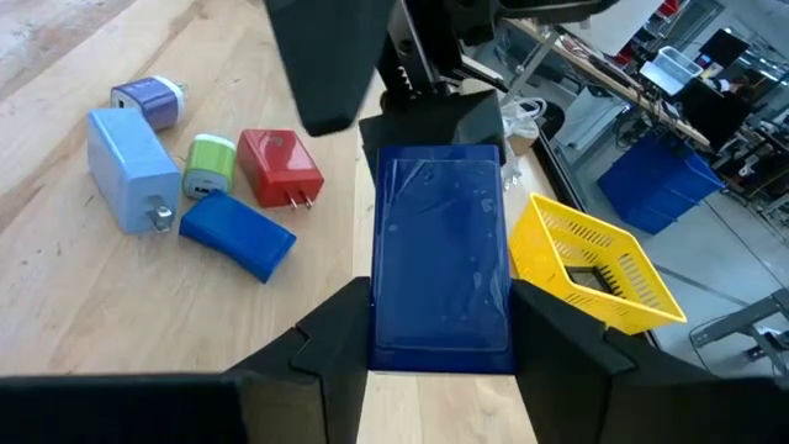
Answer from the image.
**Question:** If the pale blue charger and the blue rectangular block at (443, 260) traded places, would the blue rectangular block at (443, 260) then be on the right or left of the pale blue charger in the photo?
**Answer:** Left.

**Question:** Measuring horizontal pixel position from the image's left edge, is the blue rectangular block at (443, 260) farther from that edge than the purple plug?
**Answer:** Yes.

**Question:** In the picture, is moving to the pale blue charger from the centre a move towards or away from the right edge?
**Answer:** Away from.

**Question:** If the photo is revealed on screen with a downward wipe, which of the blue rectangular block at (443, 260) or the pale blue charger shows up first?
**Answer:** The pale blue charger.

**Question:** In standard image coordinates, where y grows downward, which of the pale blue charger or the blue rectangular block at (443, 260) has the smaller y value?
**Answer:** The pale blue charger.

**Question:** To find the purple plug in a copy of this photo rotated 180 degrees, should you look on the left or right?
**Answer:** Right.

